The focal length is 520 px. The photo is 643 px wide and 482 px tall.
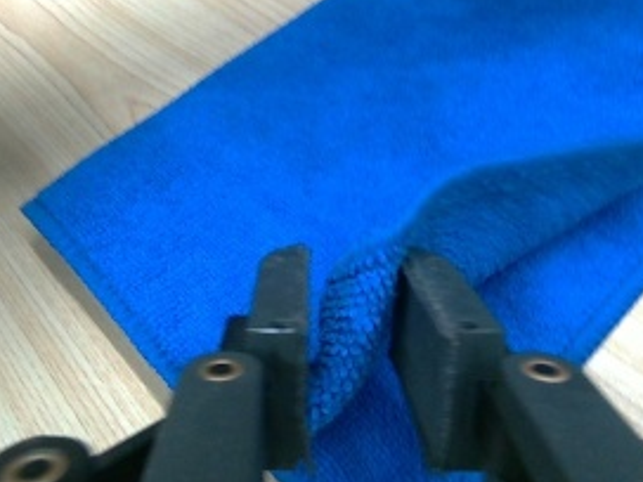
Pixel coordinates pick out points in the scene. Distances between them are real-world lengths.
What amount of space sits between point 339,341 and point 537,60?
0.142 meters

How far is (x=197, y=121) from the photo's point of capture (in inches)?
6.99

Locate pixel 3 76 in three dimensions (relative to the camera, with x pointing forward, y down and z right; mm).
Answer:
(209, -68, -131)

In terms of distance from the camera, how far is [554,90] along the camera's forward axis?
0.175m

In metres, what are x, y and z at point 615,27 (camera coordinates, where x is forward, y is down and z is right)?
(0.186, -0.076, 0.104)

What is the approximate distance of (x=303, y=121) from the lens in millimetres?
176

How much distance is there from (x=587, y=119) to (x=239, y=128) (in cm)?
11.3

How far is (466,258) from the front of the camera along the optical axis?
115 mm

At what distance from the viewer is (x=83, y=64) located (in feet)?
0.686

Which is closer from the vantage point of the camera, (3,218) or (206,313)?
(206,313)

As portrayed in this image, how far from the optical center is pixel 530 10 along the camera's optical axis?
196 millimetres

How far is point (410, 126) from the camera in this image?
172mm

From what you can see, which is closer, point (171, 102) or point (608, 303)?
point (608, 303)

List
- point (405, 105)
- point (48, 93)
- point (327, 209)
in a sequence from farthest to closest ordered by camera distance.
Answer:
point (48, 93) → point (405, 105) → point (327, 209)

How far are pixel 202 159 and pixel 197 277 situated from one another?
4.4cm

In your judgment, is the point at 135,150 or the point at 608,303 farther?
the point at 135,150

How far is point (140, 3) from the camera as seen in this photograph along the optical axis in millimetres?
228

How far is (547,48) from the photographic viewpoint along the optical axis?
7.33 inches

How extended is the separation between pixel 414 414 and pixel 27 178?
0.160 m

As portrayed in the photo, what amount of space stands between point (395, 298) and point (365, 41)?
0.131 metres

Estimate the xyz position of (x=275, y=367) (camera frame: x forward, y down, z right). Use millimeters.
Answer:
(74, 18, -7)

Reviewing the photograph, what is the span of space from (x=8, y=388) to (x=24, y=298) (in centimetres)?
2.8

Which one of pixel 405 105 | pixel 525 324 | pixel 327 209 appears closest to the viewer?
pixel 525 324
